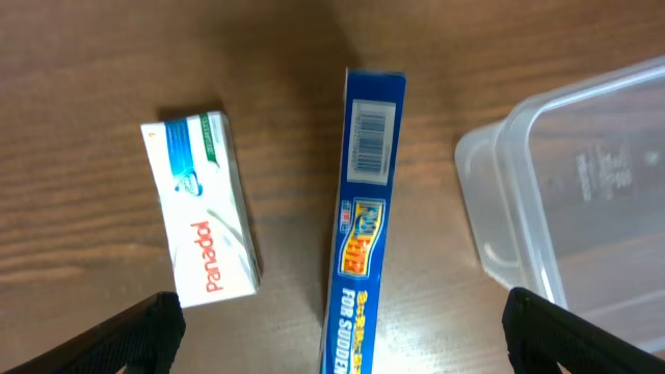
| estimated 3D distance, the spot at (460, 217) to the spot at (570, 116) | 0.114 m |
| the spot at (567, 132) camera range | 0.255 m |
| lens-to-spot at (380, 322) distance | 0.256 m |
